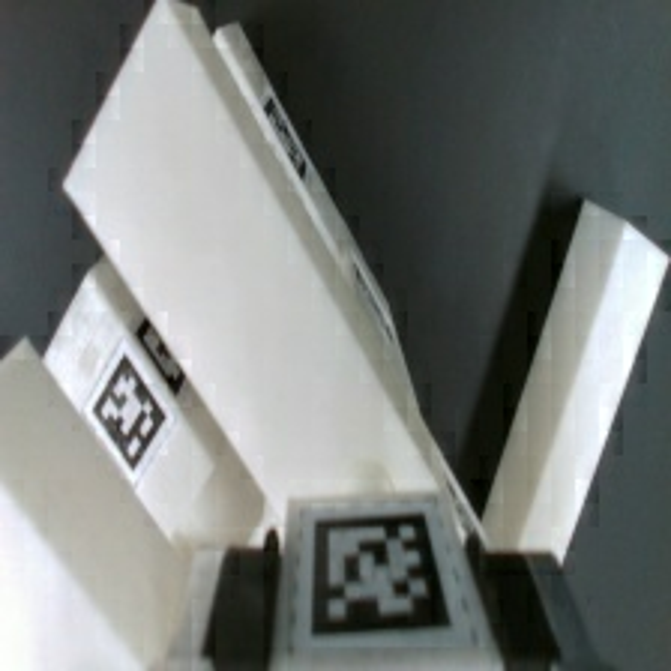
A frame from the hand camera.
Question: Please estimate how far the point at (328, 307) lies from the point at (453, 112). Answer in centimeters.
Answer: 11.5 centimeters

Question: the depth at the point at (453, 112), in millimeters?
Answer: 196 millimeters

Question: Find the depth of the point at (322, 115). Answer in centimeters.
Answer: 19.2 centimeters

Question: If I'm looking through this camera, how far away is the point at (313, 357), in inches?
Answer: 4.1 inches

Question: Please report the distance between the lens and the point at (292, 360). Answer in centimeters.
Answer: 10.5 centimeters

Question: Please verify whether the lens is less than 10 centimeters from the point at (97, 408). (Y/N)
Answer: N

